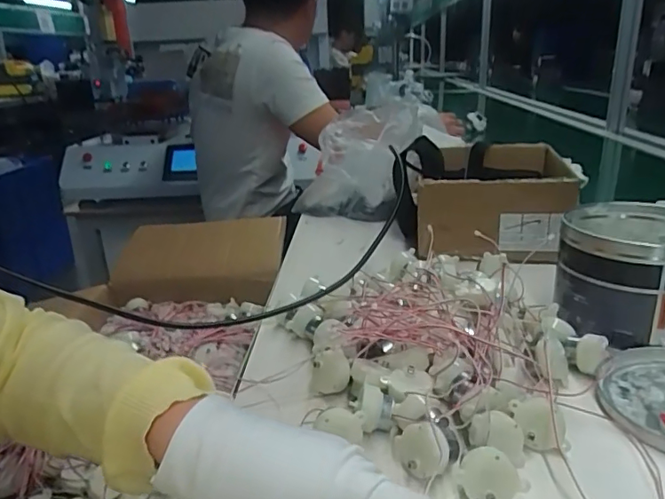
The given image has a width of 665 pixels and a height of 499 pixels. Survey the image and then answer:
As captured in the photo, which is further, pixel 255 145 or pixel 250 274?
pixel 255 145

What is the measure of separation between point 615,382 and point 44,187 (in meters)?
2.341

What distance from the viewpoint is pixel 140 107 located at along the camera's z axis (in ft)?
6.287

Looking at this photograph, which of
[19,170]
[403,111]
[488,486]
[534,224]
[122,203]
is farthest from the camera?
[19,170]

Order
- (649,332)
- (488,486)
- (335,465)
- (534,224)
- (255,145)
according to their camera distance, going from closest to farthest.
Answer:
1. (335,465)
2. (488,486)
3. (649,332)
4. (534,224)
5. (255,145)

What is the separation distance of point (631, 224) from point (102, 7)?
1.777 meters

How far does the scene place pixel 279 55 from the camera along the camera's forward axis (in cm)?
106.4

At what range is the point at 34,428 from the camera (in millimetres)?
331

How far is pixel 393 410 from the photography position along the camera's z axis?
1.209 ft

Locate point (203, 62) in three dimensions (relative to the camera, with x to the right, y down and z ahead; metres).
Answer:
(-0.289, -0.420, 1.212)

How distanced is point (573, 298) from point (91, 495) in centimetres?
46.7

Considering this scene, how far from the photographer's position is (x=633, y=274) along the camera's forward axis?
435 millimetres

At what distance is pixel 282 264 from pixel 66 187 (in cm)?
120.3

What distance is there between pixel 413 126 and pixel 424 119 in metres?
0.087

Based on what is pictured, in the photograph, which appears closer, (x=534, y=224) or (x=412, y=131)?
(x=534, y=224)

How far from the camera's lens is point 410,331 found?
427mm

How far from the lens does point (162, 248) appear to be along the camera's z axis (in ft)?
2.837

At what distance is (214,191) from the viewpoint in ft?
4.256

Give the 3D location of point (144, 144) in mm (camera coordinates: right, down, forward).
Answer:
(-592, -331, 1695)

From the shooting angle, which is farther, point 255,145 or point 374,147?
point 255,145

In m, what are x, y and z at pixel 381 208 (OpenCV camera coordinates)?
(0.076, -0.064, 0.835)

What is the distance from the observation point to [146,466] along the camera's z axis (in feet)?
0.904

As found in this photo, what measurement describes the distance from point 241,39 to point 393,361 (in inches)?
33.73
